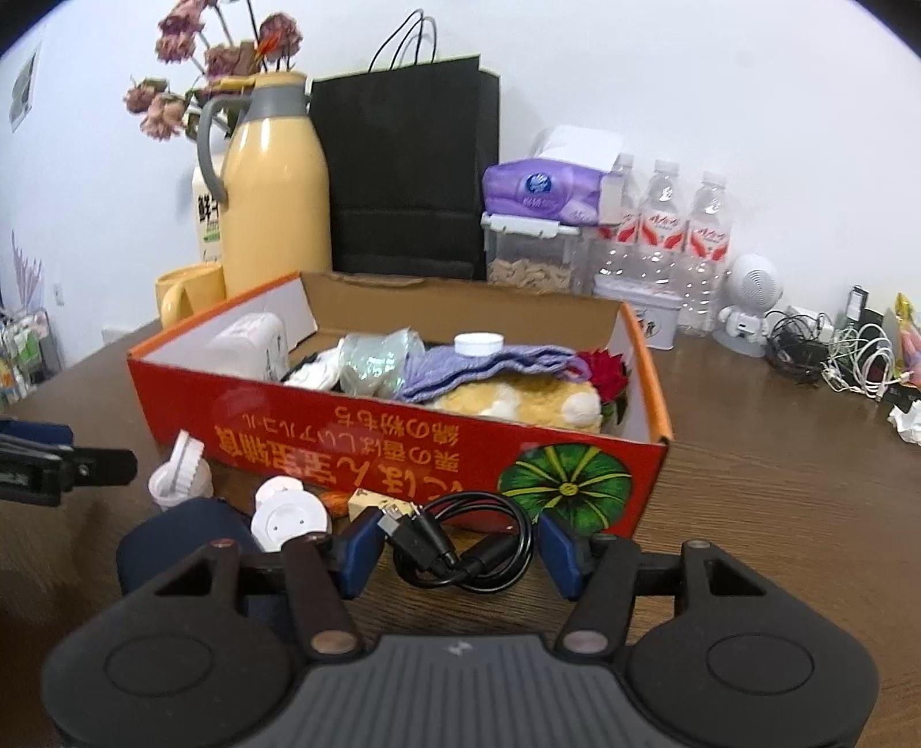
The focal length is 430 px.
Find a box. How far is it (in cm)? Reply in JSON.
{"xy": [410, 453], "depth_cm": 19.4}
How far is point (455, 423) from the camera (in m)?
0.18
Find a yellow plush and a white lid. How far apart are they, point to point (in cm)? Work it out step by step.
Yellow plush: at (539, 398), depth: about 21.9 cm
White lid: at (468, 344), depth: about 25.5 cm
Offset in the image plane: about 4.9 cm
Depth offset = 25.5 - 21.9 = 3.6 cm
Straight-line distance = sqrt(offset in the image plane^2 + depth offset^2) = sqrt(4.9^2 + 3.6^2) = 6.1 cm
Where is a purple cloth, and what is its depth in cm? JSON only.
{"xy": [436, 372], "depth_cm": 22.3}
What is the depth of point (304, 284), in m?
0.42
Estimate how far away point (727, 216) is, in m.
0.43
